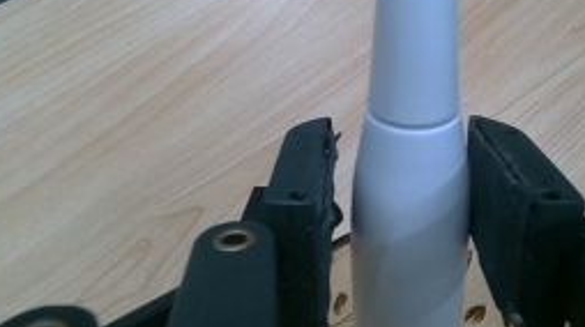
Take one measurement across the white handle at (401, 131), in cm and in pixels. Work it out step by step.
Actual size ≈ 1.8 cm
Opposite edges: (362, 131), (464, 131)
Size in pixels = 464 - 362 = 102 px
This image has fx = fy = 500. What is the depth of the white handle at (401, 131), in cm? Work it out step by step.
Depth = focal length * actual size / size in pixels = 500 * 1.8 / 102 = 8.8 cm
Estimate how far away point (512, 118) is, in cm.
25.7
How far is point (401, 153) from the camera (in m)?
0.086
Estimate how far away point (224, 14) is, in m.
0.292
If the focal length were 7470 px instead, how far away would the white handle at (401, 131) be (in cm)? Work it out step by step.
Depth = focal length * actual size / size in pixels = 7470 * 1.8 / 102 = 131.8 cm
